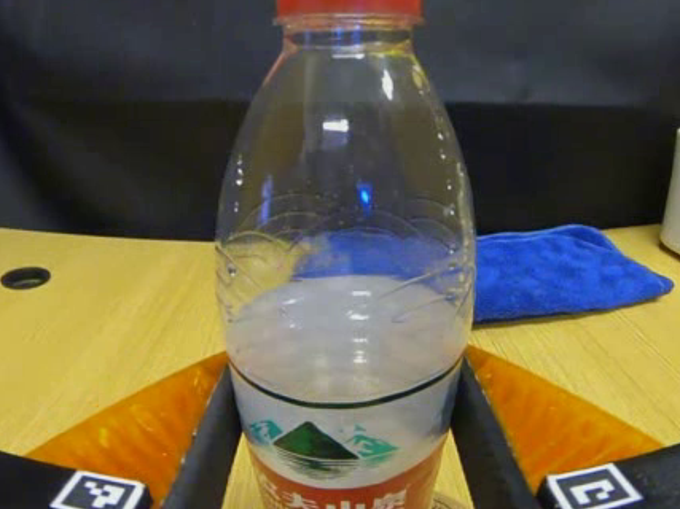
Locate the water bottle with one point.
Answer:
(346, 268)

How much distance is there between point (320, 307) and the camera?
10.0 cm

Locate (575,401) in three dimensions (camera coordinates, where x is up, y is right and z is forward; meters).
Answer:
(-0.044, 0.057, 0.113)

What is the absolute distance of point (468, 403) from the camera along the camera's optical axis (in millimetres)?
121

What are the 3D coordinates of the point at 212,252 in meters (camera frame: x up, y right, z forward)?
(0.000, -0.132, 0.521)

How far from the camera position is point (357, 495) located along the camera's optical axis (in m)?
0.12

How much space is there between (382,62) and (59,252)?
20.37 inches

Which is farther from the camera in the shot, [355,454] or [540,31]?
[540,31]

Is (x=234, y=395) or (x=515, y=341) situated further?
(x=515, y=341)

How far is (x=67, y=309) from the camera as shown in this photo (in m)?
0.38

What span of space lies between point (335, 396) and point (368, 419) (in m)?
0.01

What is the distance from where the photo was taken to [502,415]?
0.367ft

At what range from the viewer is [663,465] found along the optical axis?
7.5 centimetres

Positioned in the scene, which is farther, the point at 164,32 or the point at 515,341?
the point at 164,32

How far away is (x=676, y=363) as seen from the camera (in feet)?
0.95

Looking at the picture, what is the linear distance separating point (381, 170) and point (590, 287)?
1.151 ft

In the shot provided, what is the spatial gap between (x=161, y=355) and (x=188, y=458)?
254 millimetres

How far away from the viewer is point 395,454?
11.7cm
